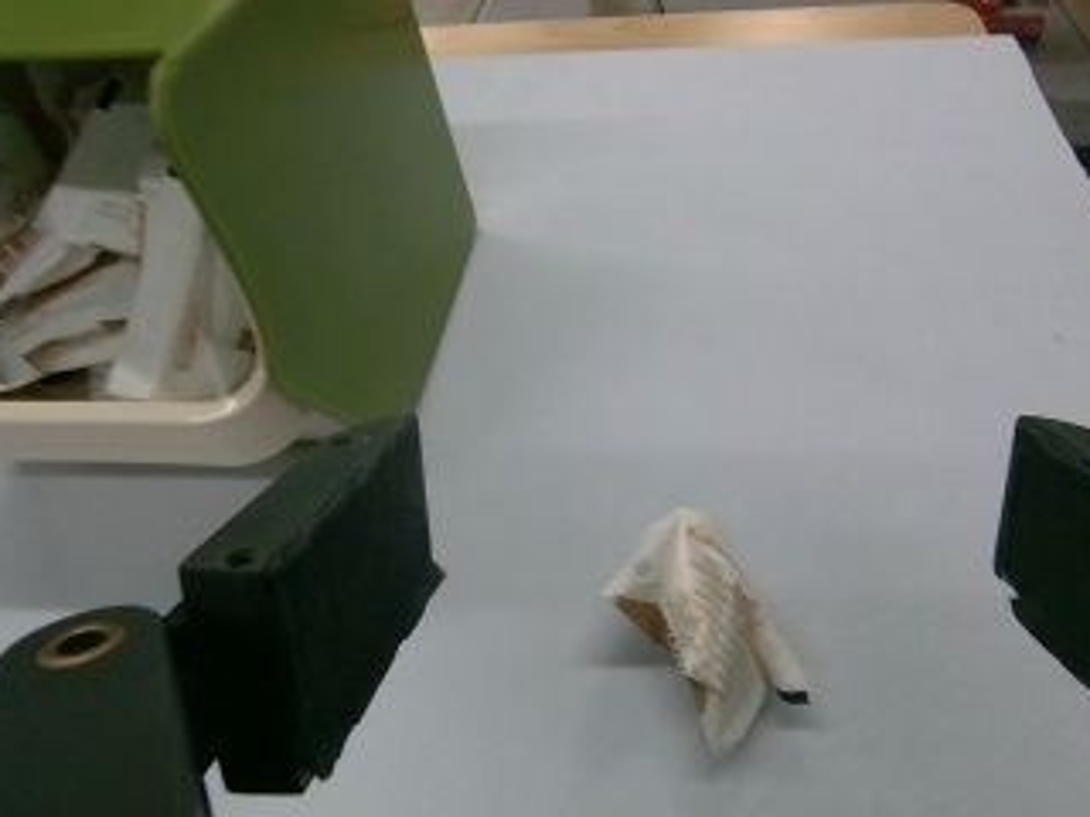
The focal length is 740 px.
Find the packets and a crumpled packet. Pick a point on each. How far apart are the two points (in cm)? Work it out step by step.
Packets: at (80, 257), depth ≈ 20.9 cm
Crumpled packet: at (706, 624), depth ≈ 17.2 cm
Difference across the image ≈ 19.9 cm
Depth difference = 20.9 − 17.2 = 3.7 cm
Straight-line distance = √(difference across the image² + depth difference²) = √(19.9² + 3.7²) = 20.2 cm
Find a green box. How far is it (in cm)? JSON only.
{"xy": [315, 188], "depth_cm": 18.7}
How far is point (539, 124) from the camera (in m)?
0.36
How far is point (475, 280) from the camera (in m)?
0.29
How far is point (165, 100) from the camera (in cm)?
13.6
